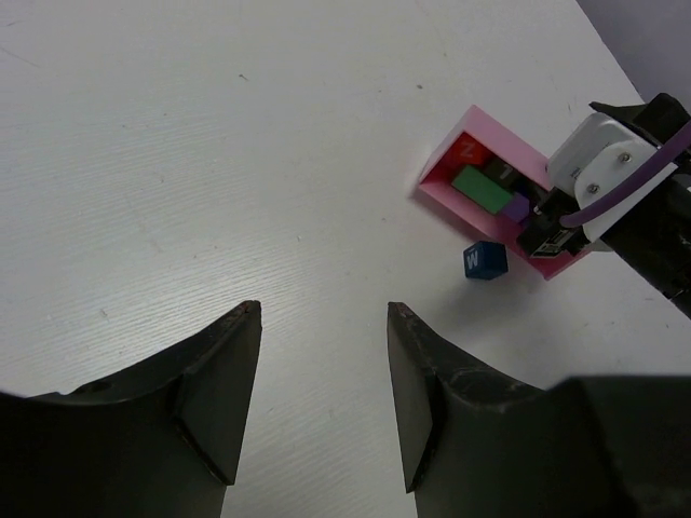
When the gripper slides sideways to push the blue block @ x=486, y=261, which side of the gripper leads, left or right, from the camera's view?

Right

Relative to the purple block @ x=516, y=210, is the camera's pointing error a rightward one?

No

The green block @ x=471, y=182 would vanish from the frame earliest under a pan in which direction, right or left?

Left

